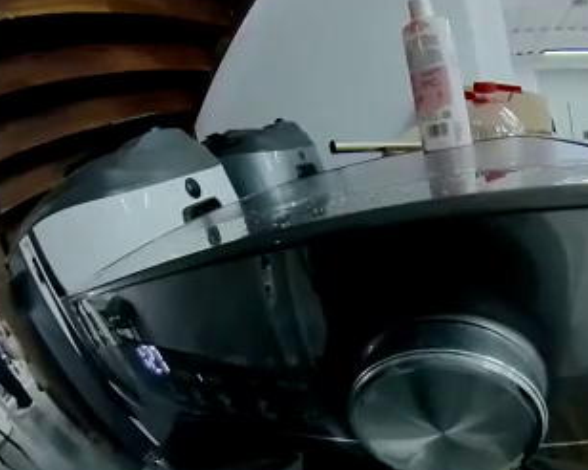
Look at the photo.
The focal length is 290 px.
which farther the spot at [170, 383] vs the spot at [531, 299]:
spot at [170, 383]
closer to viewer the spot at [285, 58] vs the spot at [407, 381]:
spot at [407, 381]
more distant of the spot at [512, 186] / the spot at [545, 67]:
spot at [545, 67]
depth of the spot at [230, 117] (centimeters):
185
